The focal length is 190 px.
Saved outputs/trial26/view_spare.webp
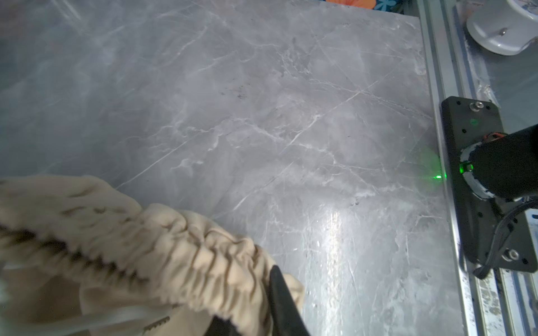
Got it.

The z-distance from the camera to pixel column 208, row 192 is 210 millimeters.
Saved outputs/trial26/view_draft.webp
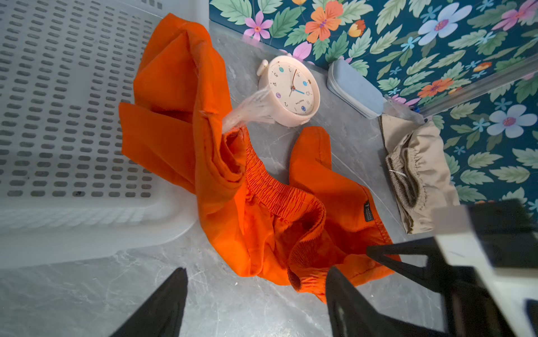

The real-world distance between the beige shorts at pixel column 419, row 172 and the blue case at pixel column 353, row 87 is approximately 272 millimeters.
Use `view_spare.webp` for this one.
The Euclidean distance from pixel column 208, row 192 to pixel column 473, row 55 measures 434 millimeters.
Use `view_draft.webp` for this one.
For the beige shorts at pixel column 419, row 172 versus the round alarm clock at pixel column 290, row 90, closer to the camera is the round alarm clock.
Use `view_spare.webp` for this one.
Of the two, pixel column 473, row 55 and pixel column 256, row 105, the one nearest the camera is pixel column 256, row 105.
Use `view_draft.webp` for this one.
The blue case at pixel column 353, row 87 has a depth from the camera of 465 millimeters.
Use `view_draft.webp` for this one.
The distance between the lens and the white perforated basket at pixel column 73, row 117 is 218 millimeters.
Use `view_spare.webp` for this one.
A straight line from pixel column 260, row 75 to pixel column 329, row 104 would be 101 millimeters long.
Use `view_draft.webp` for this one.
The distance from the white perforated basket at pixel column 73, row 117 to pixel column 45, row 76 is 50 millimeters.
